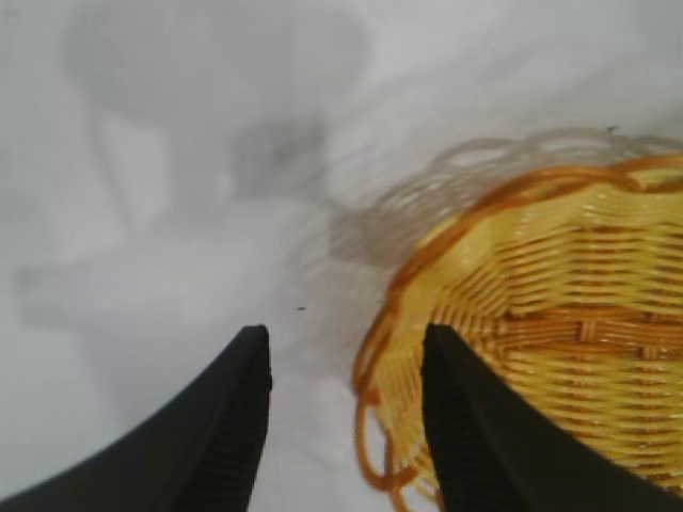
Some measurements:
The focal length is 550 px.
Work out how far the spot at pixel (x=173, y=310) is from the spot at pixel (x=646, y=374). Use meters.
Roughly 0.183 meters.
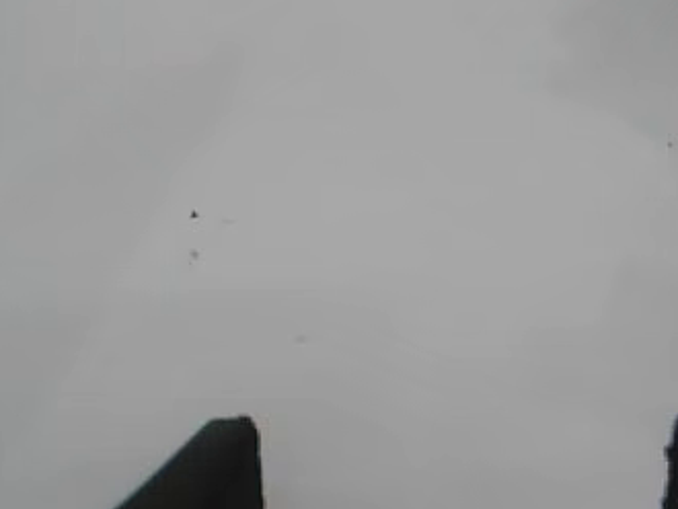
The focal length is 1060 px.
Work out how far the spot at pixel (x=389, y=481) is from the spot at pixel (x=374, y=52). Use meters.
Roughly 0.211 meters.
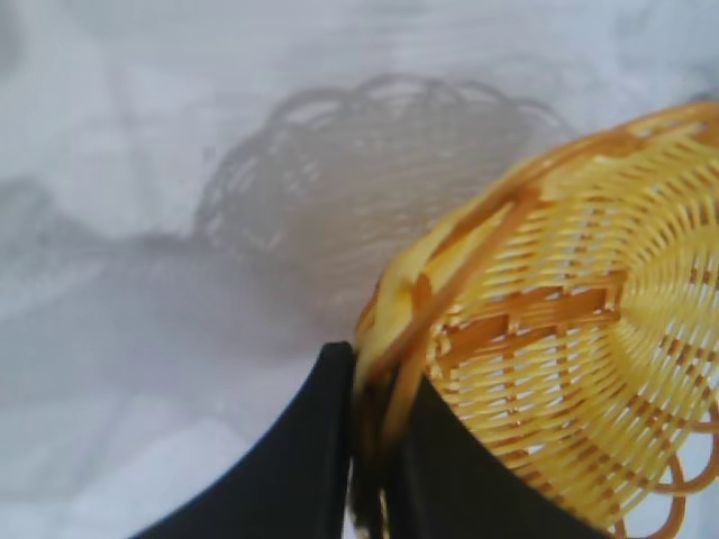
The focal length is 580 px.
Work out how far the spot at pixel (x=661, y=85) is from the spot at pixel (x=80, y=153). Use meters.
Roughly 0.275 meters.
